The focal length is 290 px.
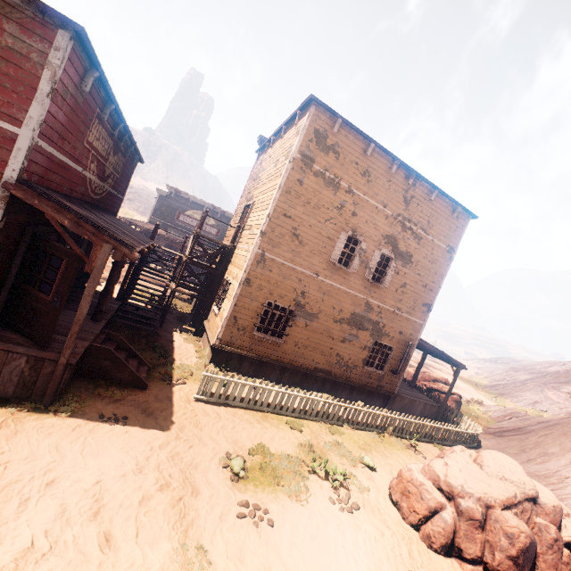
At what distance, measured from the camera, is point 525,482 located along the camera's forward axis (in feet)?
24.0

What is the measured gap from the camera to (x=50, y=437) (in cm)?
527

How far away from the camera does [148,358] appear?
9875 millimetres

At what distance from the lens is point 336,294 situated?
1281 centimetres

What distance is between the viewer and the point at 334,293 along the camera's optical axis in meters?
12.8

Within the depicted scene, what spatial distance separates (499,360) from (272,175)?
82.4m

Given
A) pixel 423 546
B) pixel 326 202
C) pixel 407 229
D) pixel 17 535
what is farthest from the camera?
pixel 407 229

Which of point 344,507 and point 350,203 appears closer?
point 344,507

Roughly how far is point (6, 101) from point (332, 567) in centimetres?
1002

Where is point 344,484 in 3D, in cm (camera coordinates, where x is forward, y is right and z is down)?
(743, 154, 519)

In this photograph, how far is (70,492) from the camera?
4449 mm

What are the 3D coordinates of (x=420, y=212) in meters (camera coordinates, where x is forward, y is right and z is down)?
(13.70, 6.48, -3.49)

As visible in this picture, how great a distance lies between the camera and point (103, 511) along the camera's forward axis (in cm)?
439

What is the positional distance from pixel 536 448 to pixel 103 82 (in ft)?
73.1

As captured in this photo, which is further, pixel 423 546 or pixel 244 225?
pixel 244 225

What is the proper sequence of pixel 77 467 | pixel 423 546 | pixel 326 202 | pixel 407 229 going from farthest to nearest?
pixel 407 229 → pixel 326 202 → pixel 423 546 → pixel 77 467

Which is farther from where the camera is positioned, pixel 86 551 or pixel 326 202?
pixel 326 202

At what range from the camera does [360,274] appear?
515 inches

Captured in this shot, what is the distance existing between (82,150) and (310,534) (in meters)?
10.5

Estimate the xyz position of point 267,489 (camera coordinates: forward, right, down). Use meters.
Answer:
(6.17, -0.40, 4.41)

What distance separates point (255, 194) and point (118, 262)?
7.91 metres

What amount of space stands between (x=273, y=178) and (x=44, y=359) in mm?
9944

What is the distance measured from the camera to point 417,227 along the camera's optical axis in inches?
542
